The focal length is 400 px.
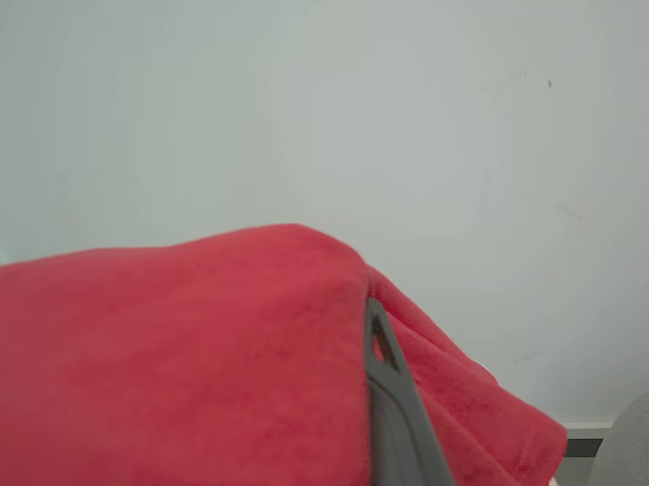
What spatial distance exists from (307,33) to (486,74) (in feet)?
0.739

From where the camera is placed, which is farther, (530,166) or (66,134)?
(66,134)

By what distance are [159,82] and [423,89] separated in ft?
1.221

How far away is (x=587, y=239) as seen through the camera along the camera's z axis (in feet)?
1.614

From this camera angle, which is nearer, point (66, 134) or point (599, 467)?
point (599, 467)

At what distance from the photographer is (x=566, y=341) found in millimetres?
542

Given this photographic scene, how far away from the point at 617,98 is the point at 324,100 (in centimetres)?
35.1

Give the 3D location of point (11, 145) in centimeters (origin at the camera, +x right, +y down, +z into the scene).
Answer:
(-53.6, -16.6, 72.8)

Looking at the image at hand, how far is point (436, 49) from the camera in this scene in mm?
483

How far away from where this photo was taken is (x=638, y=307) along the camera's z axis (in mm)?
497

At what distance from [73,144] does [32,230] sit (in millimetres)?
219

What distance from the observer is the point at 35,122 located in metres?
0.696

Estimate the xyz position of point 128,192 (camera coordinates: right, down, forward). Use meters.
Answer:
(-0.321, -0.081, 0.688)

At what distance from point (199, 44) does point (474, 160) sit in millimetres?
394

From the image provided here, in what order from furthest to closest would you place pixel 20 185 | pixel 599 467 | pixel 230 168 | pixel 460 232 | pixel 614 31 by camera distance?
pixel 20 185 > pixel 230 168 > pixel 460 232 > pixel 614 31 > pixel 599 467

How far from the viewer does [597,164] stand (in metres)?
0.464

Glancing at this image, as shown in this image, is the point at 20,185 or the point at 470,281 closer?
the point at 470,281

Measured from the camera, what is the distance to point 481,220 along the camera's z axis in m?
0.528

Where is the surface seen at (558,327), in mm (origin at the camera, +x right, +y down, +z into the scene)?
(339, 122, 540)

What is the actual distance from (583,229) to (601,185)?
5.8 centimetres

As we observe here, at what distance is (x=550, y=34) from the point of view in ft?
1.446

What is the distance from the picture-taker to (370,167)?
1.811 ft

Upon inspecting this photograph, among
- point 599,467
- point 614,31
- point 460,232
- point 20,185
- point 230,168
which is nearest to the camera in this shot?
point 599,467
